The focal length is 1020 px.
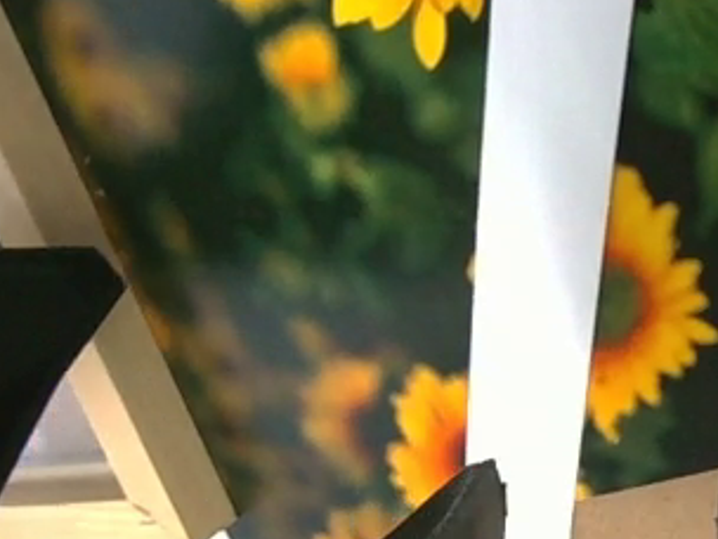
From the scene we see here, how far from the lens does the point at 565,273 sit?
183mm

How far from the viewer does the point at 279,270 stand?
227 millimetres

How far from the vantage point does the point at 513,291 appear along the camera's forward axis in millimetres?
191

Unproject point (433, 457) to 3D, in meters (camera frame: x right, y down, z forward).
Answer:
(0.016, 0.040, 0.220)

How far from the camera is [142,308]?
0.258 metres

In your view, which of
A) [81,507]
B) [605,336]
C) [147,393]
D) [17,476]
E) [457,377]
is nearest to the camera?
[605,336]

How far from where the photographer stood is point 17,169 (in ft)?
0.803

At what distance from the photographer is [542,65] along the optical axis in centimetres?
17.1

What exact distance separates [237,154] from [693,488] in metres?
0.113

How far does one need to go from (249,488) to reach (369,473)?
0.040 metres

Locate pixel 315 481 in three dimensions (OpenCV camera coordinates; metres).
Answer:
(-0.010, 0.050, 0.246)

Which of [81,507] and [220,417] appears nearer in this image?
[220,417]

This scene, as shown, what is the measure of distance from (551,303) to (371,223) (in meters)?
0.041

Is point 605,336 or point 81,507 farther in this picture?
point 81,507

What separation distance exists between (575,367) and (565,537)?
0.041m

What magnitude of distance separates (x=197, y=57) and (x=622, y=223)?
94 mm

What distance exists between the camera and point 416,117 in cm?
19.2

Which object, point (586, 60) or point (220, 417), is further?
point (220, 417)

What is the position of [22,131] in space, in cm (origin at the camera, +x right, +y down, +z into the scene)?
(-7.0, -2.9, 24.7)

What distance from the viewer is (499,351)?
19.8cm

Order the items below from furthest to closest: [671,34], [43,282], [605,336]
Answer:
[43,282]
[605,336]
[671,34]

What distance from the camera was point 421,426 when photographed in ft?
0.718

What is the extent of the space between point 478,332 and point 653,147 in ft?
0.177
